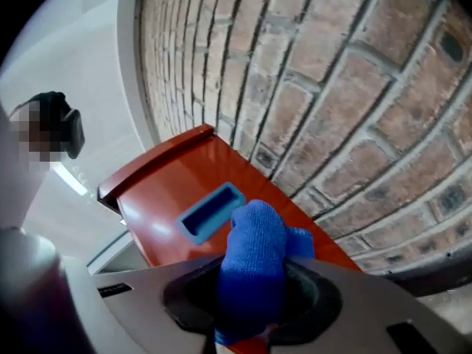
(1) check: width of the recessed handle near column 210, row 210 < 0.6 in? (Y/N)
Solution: N
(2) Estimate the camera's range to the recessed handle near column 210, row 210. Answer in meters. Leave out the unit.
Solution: 0.136
